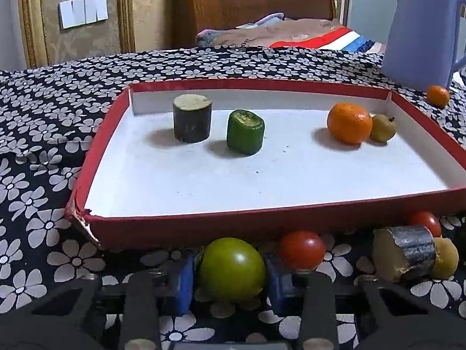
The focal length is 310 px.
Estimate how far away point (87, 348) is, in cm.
5.6
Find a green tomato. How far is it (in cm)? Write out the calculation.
Pixel: (231, 268)
Endpoints: (228, 302), (237, 238)
Size in the image = √((237 - 228)² + (302 - 238)²) = 65 px
Physical size ≈ 2.9 cm
Depth = focal length · physical size / size in the image = 310 · 2.9 / 65 = 13.8 cm
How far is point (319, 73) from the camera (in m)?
0.484
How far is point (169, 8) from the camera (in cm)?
109.1
